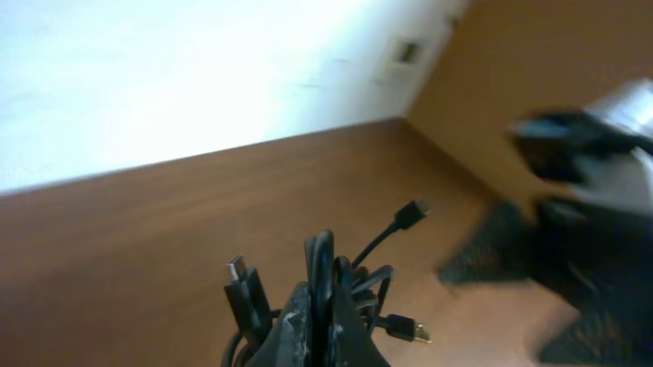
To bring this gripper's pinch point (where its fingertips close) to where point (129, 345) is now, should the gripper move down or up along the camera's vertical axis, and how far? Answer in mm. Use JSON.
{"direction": "down", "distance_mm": 147}

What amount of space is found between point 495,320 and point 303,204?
39.8 centimetres

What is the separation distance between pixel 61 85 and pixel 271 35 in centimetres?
30.7

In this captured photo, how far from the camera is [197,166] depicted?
0.61 metres

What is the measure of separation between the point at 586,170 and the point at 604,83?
70.3 centimetres

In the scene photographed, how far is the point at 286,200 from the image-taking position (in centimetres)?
62.0

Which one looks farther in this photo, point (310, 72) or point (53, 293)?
point (310, 72)

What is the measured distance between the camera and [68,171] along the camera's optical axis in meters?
0.49

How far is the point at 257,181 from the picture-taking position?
24.78 inches

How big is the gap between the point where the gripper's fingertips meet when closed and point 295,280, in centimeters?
42.4

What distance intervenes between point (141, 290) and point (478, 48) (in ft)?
2.99

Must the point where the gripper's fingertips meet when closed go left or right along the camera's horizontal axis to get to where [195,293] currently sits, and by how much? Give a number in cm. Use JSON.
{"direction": "left", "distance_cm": 17.4}

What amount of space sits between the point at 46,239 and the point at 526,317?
0.77 meters

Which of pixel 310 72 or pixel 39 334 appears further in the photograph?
pixel 310 72

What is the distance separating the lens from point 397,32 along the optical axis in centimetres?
76.2

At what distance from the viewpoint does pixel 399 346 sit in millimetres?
479

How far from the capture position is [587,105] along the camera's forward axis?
0.73 meters

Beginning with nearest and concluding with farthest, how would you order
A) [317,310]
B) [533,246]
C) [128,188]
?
[317,310]
[533,246]
[128,188]

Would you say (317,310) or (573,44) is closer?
(317,310)

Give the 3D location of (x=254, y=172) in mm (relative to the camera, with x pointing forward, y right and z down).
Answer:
(645, -141, -22)

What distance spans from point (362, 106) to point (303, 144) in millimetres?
221

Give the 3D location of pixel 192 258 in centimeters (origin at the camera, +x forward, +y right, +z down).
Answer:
(47.0, -19.2, 10.6)

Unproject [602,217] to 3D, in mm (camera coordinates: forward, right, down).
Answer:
(186, 156, 19)

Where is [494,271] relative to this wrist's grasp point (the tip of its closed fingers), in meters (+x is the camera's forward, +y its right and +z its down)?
(0.149, 0.125, 0.031)

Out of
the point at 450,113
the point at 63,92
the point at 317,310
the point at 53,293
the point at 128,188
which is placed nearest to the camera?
the point at 317,310

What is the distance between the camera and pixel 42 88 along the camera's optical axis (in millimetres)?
396

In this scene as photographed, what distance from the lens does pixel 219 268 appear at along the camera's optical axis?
1.556 ft
